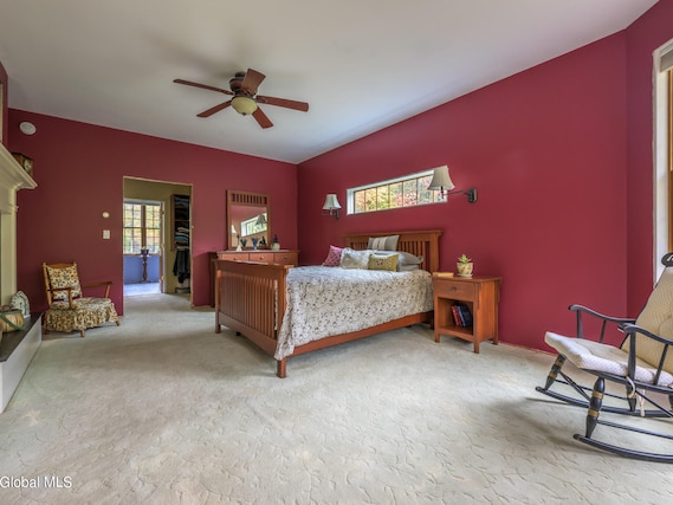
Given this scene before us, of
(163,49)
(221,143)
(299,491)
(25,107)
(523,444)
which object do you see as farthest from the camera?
(221,143)

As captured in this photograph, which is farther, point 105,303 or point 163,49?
point 105,303

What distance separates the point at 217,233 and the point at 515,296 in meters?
4.57

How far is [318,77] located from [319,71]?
0.35ft

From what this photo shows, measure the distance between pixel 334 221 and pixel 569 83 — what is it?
3516mm

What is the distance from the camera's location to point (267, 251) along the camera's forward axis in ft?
17.9

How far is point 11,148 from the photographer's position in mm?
3632

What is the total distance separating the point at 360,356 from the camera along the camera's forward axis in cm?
281

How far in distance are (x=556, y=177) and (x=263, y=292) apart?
285cm

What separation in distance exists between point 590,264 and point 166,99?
15.1ft

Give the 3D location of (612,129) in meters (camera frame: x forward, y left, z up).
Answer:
(2.50, -2.22, 0.99)

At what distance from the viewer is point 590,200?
262 centimetres

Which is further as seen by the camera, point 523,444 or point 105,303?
point 105,303

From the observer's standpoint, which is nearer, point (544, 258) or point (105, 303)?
point (544, 258)

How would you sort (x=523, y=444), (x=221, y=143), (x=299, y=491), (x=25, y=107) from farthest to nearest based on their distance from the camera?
(x=221, y=143) > (x=25, y=107) > (x=523, y=444) > (x=299, y=491)

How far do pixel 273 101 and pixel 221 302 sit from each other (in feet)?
7.40

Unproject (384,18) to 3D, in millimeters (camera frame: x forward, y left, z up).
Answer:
(2253, -355, 1737)

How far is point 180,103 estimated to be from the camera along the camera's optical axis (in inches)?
139

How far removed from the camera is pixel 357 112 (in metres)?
3.90

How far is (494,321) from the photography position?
3136 mm

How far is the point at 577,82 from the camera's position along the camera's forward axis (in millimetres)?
2680

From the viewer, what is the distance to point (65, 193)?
4.00m

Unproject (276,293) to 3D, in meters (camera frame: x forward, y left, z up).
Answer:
(2.47, 0.50, -0.34)
